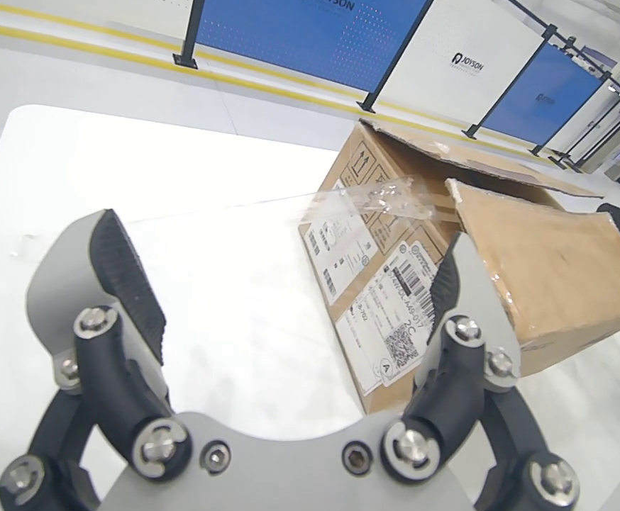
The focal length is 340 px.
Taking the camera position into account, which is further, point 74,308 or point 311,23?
point 311,23

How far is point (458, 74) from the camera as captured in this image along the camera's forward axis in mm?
2770

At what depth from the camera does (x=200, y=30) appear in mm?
1870

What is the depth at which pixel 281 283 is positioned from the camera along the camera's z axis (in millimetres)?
379

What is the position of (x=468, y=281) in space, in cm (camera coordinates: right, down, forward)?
(4.7, 0.7, 10.4)

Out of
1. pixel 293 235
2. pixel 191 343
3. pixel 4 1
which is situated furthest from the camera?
pixel 4 1

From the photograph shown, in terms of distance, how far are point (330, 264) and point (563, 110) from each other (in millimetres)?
4524

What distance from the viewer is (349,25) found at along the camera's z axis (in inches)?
83.80

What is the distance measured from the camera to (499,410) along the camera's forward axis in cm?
8.5

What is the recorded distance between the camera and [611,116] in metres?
4.249

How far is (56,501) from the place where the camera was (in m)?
0.063

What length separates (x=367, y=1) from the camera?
6.668 ft

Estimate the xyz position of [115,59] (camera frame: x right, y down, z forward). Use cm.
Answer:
(-107.0, -107.7, 166.2)

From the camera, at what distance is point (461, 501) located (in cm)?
5.9

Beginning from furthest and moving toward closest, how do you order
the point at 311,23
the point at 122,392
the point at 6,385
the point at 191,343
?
the point at 311,23, the point at 191,343, the point at 6,385, the point at 122,392

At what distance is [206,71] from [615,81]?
4452 mm

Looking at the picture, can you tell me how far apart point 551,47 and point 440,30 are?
1259mm

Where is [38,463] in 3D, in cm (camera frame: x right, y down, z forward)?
(-5.5, 4.3, 6.7)

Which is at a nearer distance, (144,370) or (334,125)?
(144,370)

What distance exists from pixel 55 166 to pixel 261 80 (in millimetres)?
2195

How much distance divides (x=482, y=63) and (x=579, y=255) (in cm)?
317.0

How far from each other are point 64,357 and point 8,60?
201.4 cm
